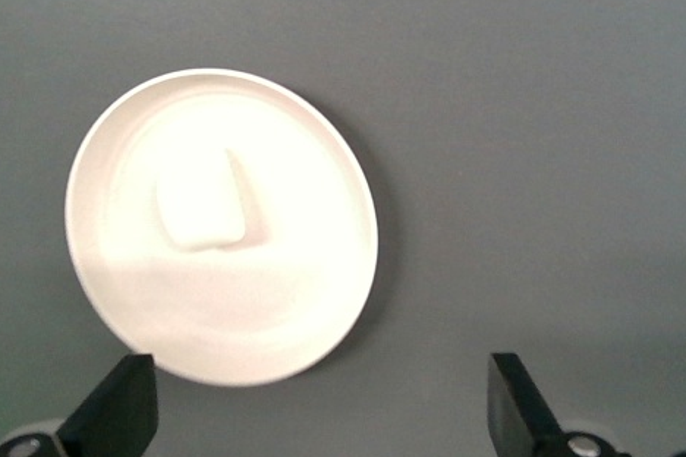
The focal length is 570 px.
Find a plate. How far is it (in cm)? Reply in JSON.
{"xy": [222, 221], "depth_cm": 32.0}
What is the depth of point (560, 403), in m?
0.350
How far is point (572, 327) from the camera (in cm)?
34.1
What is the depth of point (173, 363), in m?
0.357
